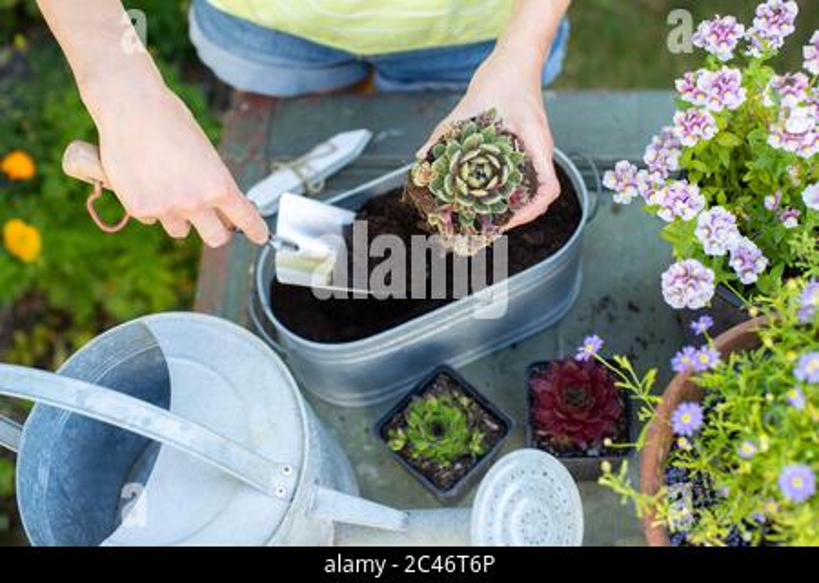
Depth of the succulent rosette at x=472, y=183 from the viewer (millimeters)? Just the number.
998
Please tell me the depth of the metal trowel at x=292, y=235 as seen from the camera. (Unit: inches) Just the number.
43.9
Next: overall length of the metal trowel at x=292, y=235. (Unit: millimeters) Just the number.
262
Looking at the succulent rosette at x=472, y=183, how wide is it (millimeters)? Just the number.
82
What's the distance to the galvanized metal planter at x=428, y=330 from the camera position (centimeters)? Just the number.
111.2
